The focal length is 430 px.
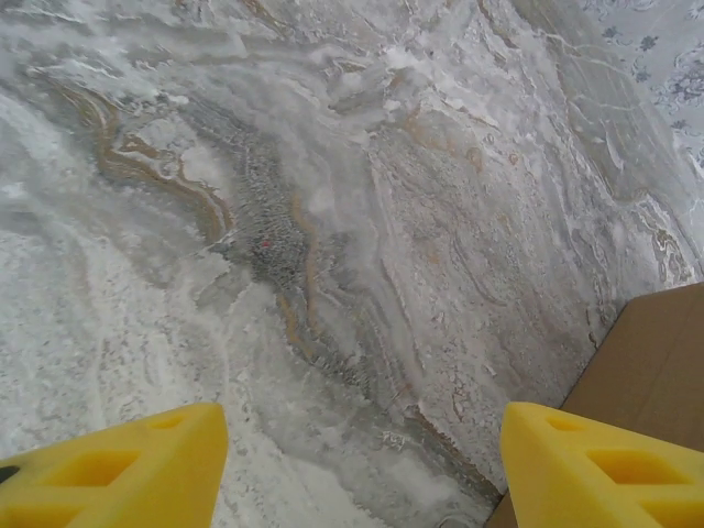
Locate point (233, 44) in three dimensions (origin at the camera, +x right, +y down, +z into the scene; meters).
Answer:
(-0.057, -0.101, 0.196)

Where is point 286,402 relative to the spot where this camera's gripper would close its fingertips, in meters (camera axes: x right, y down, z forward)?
(-0.030, 0.020, 0.080)

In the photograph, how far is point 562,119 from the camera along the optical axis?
313mm

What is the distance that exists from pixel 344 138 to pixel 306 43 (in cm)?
5.2

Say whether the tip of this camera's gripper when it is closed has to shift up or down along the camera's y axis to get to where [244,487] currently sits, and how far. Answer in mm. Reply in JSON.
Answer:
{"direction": "down", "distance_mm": 48}

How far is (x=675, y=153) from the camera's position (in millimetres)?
391

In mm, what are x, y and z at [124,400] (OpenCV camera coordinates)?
(-80, 47, 147)

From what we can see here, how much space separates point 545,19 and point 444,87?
145 mm

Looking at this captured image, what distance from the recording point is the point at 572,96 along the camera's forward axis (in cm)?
32.7

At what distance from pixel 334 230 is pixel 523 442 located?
5.34 inches

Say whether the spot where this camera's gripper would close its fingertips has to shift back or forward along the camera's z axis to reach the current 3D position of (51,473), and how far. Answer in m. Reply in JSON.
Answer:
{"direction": "back", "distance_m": 0.030}

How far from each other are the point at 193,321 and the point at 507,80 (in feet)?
0.834

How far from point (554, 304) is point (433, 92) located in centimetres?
14.7

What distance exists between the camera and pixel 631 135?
0.359m

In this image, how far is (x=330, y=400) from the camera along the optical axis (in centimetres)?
18.2

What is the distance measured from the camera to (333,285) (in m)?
0.194

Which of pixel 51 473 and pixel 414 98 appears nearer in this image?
pixel 51 473

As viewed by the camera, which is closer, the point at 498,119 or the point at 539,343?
the point at 539,343

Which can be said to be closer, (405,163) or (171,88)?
(171,88)

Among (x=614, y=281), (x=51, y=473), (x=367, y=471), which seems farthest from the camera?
(x=614, y=281)

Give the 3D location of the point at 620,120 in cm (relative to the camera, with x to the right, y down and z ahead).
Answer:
(21.9, -12.0, 35.5)

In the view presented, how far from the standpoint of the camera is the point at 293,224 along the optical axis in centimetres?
19.1

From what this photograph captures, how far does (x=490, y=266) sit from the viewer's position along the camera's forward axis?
244 millimetres

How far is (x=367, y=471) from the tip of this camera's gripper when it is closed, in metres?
0.105

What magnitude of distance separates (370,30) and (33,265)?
19.9cm

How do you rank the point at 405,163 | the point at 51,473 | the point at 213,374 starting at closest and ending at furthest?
1. the point at 51,473
2. the point at 213,374
3. the point at 405,163

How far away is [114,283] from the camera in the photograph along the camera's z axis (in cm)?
15.3
